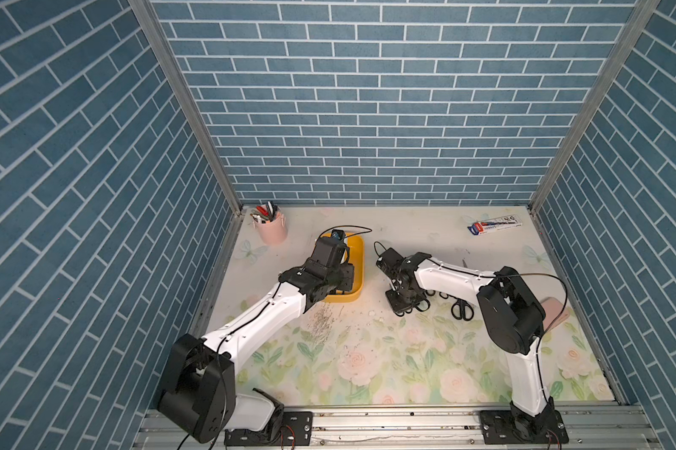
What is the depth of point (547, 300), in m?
0.957
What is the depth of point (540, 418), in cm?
63.8
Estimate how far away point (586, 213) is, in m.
0.980
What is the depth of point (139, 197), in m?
0.745
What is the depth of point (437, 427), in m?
0.770
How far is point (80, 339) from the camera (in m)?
0.597
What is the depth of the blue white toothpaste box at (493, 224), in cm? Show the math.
Endpoints: (468, 229), (518, 219)
True size ≈ 19.4 cm
Size in pixels = sqrt((518 - 468)^2 + (229 - 219)^2) = 51 px
Focal length ≈ 310 px
Distance from the camera = focal length * true size / size in pixels = 310 * 19.4 / 51 = 117.9 cm
